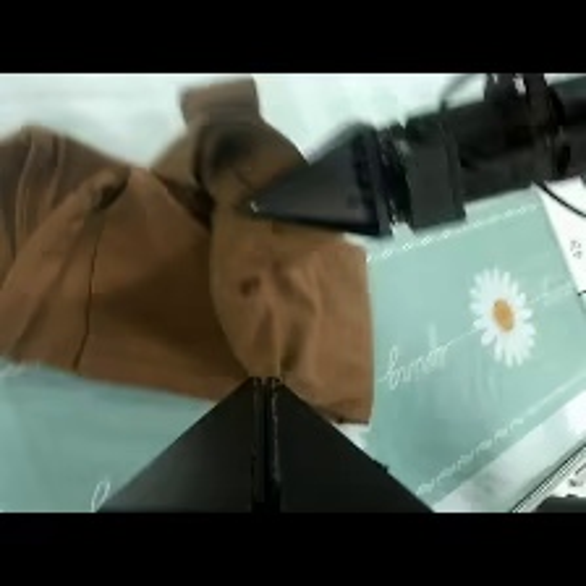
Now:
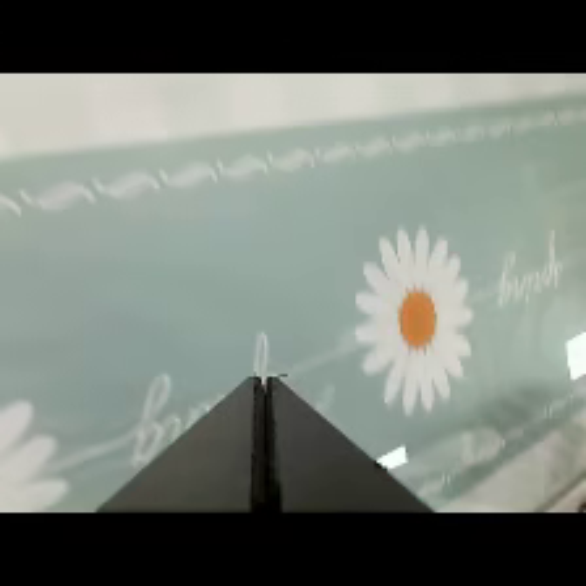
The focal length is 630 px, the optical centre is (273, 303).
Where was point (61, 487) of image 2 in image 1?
out of view
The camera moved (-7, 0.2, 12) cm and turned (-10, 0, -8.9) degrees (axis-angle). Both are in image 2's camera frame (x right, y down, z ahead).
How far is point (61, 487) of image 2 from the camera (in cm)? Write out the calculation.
Match in image 1: out of view, so can't triangulate
Depth ≈ 28.4 cm
